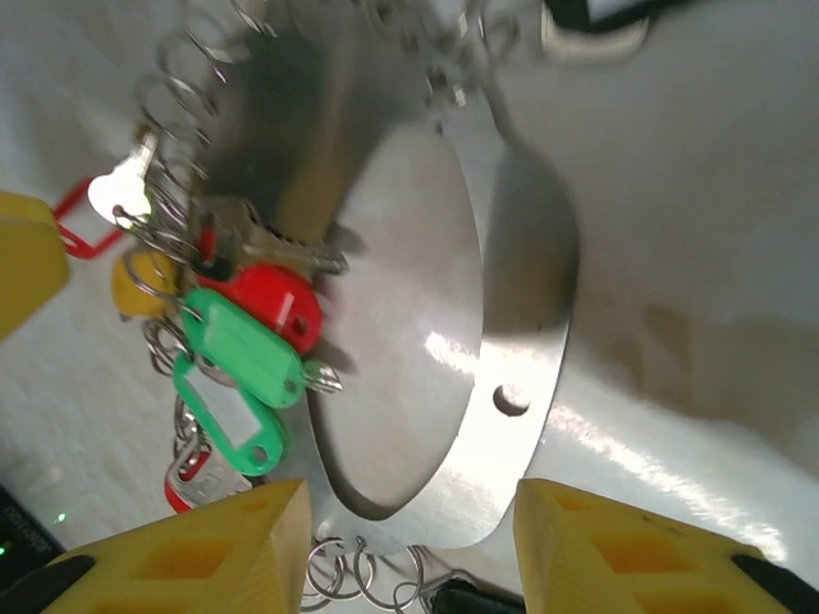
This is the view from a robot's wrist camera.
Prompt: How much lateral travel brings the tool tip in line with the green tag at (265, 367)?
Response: 4.3 cm left

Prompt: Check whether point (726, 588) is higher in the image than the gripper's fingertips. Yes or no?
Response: no

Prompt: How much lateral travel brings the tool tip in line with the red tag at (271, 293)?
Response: 3.9 cm left

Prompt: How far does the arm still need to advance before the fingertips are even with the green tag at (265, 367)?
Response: 5.8 cm

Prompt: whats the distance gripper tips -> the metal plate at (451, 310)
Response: 5.0 cm

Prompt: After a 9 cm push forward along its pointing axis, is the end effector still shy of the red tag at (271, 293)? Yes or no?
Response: no

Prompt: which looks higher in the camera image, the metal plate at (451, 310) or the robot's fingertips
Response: the metal plate at (451, 310)

